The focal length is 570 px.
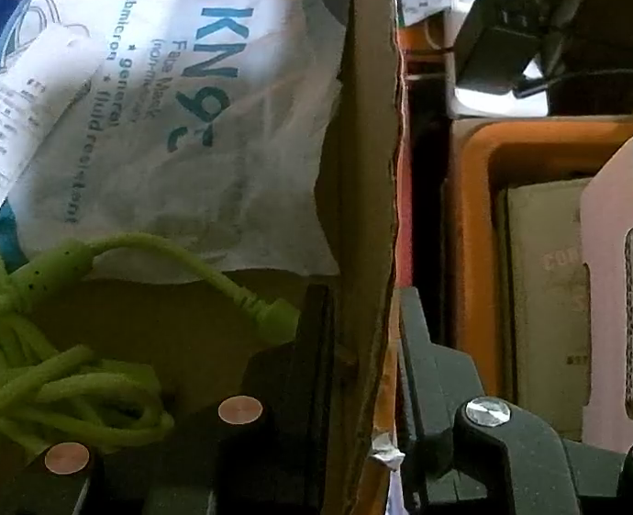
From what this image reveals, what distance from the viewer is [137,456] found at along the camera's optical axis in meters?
0.084

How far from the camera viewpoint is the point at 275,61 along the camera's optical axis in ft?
0.626

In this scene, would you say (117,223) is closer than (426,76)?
Yes

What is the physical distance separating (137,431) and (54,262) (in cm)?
5.7

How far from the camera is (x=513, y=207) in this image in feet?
0.847

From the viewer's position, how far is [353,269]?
155mm

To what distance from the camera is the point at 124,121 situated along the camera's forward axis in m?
0.192

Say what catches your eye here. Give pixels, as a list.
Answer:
- green cable (2, 371)

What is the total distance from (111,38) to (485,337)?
0.202 meters

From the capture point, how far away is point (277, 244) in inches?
6.62

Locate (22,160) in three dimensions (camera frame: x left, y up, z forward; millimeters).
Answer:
(111, 32, 190)

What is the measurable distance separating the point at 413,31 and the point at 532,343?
0.944 ft

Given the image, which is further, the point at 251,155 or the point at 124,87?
the point at 124,87

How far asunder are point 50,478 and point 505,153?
251 mm

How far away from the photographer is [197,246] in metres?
0.172

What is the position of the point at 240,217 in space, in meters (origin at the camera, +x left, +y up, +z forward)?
(0.023, 0.012, 0.171)

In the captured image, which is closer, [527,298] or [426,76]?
[527,298]

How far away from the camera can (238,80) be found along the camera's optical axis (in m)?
0.190
